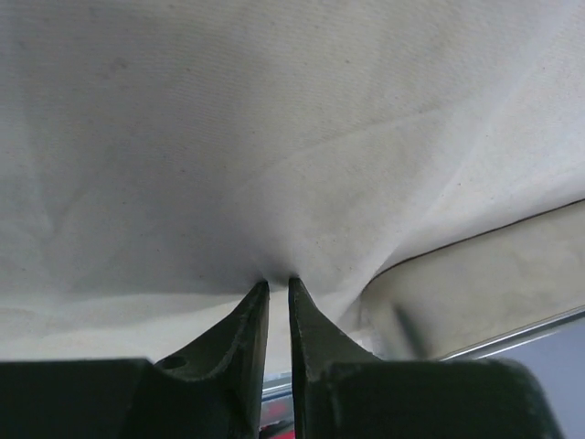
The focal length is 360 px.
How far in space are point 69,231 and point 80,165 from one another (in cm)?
2.5

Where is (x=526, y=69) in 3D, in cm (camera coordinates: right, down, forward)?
(6.2, -4.1, 9.5)

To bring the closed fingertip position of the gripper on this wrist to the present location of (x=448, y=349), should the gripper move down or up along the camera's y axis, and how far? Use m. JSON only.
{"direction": "down", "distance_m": 0.034}

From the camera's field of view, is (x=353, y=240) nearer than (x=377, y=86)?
No

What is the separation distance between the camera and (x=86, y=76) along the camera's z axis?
2.48 inches

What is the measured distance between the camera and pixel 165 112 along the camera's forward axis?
0.073 m

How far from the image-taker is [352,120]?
0.092m

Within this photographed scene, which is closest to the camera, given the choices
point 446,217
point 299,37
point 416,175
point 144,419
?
point 144,419

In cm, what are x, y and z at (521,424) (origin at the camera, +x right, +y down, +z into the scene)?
(1.9, 1.7, 3.0)

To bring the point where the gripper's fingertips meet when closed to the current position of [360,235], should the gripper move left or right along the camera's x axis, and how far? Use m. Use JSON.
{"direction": "right", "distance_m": 0.032}

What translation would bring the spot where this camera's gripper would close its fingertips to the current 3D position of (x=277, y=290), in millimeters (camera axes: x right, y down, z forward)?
(-1, 4, 2)

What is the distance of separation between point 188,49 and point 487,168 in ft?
0.371

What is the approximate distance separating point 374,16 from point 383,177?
0.053 m

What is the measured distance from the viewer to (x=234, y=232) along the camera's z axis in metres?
0.114

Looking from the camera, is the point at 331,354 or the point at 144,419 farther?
the point at 331,354

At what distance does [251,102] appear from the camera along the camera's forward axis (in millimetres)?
77

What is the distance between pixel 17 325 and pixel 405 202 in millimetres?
138

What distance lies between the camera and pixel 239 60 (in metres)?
0.069

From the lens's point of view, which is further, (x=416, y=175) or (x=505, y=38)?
(x=416, y=175)

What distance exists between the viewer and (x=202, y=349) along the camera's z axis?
7.7cm

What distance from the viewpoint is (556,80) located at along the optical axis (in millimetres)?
103

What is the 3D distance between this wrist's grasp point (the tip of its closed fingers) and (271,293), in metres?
0.007

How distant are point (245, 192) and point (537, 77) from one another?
0.089 metres

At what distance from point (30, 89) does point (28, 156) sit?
17 millimetres

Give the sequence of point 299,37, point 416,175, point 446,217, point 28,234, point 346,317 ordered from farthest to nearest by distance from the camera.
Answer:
1. point 346,317
2. point 446,217
3. point 416,175
4. point 28,234
5. point 299,37

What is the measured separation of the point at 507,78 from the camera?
96 mm

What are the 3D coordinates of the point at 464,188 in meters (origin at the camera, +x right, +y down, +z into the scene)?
(0.065, -0.013, 0.138)
